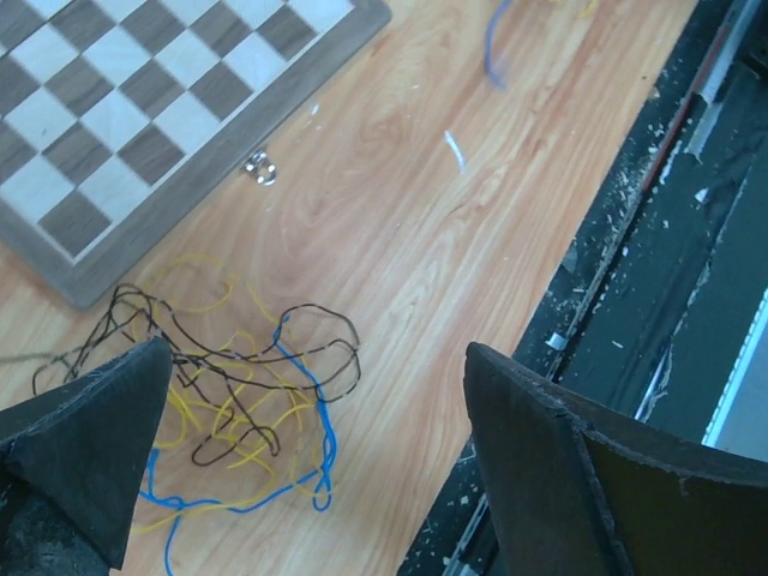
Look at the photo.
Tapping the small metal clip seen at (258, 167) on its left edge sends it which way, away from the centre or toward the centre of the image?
Toward the centre
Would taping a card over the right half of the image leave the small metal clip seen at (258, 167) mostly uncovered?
Yes
